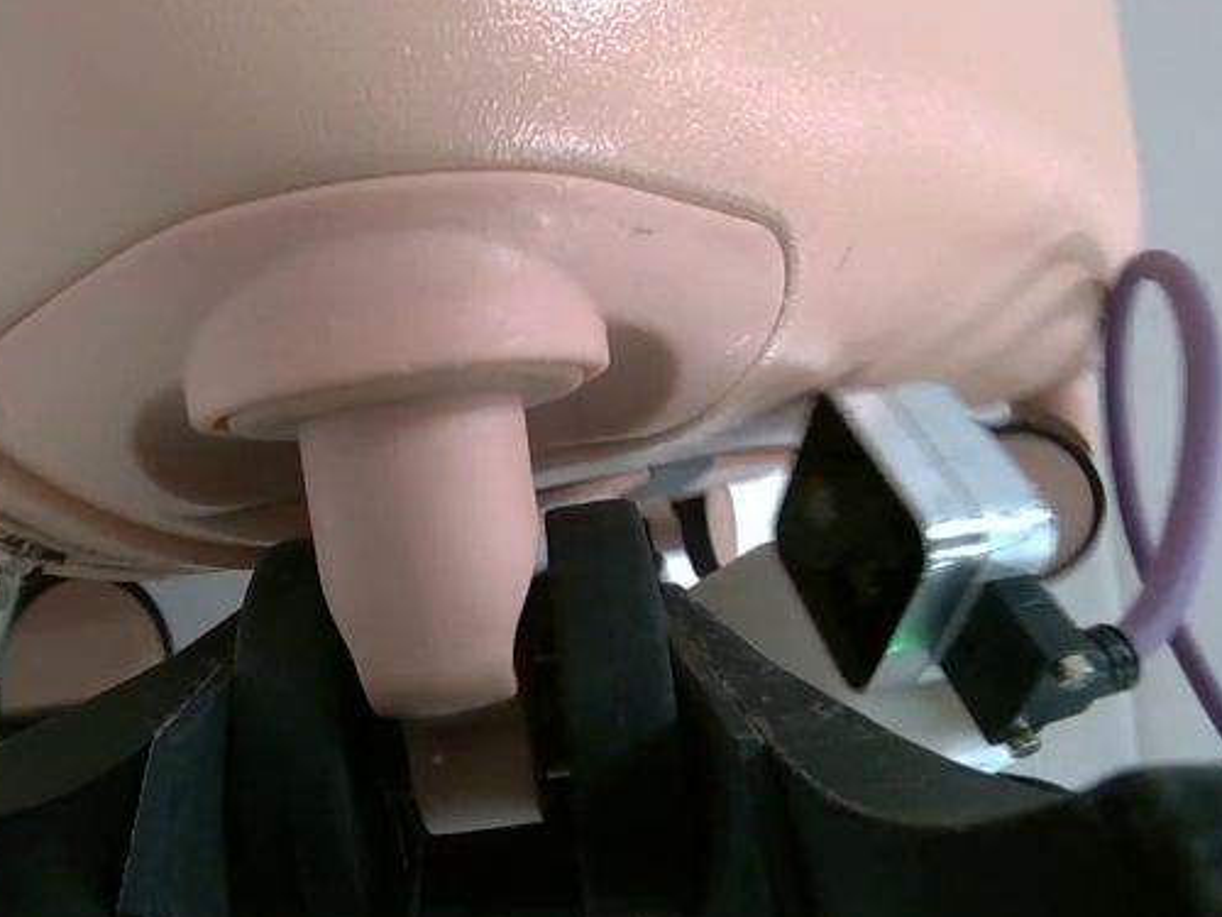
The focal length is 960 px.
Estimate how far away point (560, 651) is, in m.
0.104
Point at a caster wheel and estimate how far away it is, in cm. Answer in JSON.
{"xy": [609, 703], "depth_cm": 10.1}
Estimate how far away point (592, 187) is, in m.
0.094
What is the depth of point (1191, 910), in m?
0.034
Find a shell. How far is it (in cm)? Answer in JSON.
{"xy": [463, 91], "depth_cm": 8.4}
